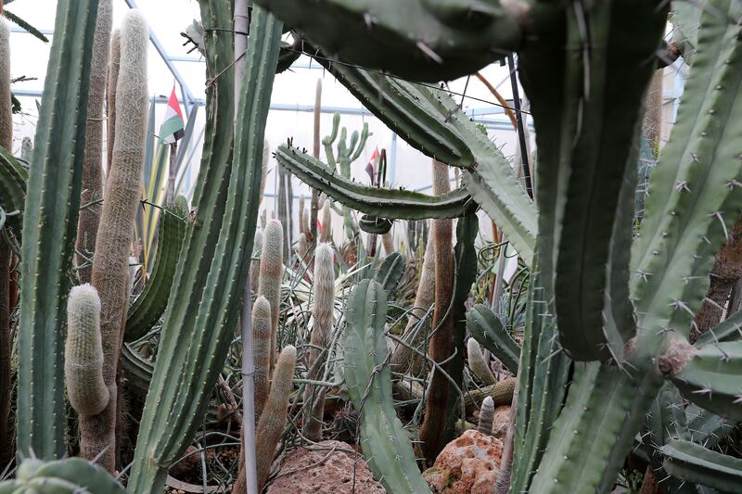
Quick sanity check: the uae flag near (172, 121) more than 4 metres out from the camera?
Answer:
no
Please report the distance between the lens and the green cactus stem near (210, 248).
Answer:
roughly 1.42 metres
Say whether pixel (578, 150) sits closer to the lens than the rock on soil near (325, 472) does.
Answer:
yes
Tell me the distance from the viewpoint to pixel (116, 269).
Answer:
roughly 1.66 metres
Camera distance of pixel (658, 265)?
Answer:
roughly 1.16 metres
